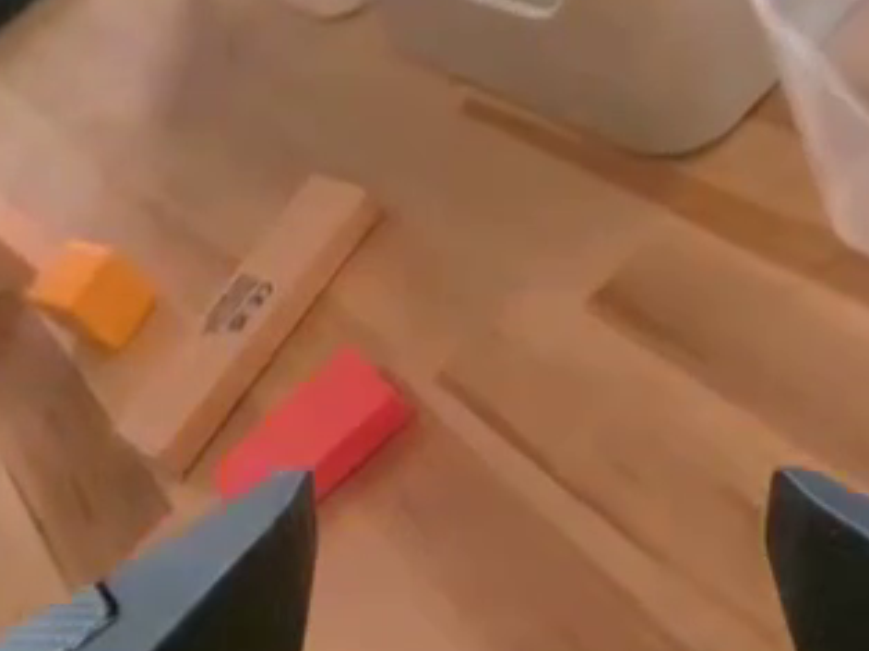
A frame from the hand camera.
(1) How long is the pale wooden block seen at x=175, y=419 in actual size?
[A] 12.3 cm
[B] 26.2 cm
Solution: A
(2) Tell me the distance between the orange block seen at x=95, y=292 and the pale wooden block seen at x=175, y=419.
[A] 4.9 cm
[B] 7.0 cm
Solution: B
(3) What would you say the width of the orange block seen at x=95, y=292 is?
[A] 15.8 cm
[B] 4.3 cm
[C] 8.2 cm
Solution: B
